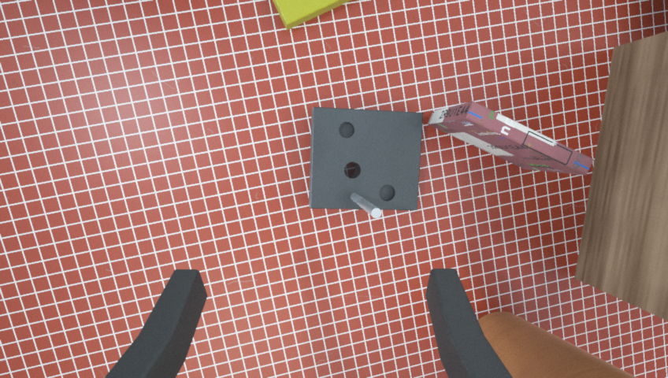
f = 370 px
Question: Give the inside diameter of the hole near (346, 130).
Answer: Around 0.4 in.

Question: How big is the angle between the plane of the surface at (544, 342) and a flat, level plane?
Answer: Around 83 degrees.

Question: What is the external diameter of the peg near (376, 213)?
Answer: Around 0.2 in.

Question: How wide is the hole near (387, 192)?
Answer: Around 0.4 in.

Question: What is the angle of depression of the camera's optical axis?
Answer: Around 80 degrees.

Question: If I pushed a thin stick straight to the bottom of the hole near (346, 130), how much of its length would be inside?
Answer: Around 0.2 in.

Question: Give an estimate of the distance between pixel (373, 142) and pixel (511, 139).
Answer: Around 2.9 in.

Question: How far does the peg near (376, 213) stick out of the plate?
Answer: Around 2.2 in.

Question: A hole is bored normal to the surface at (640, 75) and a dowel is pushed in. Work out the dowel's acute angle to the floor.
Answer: Around 0 degrees.

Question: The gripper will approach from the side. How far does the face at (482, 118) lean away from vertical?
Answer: Around 89 degrees.

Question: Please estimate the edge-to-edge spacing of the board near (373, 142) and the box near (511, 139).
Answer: Around 0.4 in.

